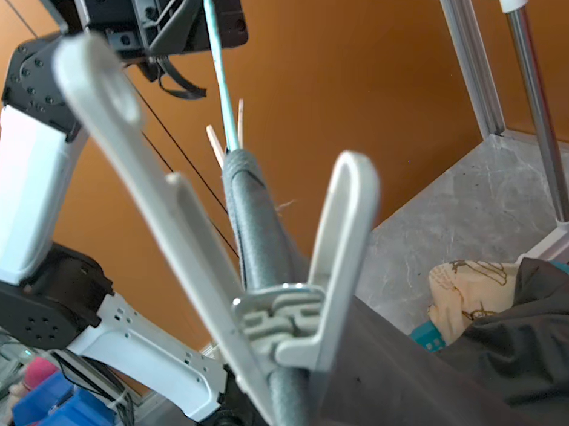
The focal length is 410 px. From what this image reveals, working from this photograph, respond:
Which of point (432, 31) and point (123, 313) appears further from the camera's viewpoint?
point (432, 31)

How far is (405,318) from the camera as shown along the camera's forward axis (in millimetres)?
673

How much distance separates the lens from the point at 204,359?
58.1cm

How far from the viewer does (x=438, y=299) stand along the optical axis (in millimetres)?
512

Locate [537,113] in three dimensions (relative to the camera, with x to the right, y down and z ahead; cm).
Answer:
(32.3, -11.8, 49.0)

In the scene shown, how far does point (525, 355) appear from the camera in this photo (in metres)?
0.367

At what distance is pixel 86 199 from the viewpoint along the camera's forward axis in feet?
2.506

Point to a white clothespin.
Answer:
(290, 322)

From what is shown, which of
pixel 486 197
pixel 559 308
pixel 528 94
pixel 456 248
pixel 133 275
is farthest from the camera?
pixel 133 275

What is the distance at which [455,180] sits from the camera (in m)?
0.867

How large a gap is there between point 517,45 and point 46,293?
0.576 metres

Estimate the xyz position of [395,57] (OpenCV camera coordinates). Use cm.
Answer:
(23.4, -30.1, 83.6)

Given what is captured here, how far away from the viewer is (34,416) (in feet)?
3.216

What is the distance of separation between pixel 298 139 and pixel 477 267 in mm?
439

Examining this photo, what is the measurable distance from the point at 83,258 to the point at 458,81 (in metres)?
0.813

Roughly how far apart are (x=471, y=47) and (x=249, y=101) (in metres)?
0.497

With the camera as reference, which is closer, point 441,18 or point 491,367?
point 491,367

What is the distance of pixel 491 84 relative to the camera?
0.890 meters
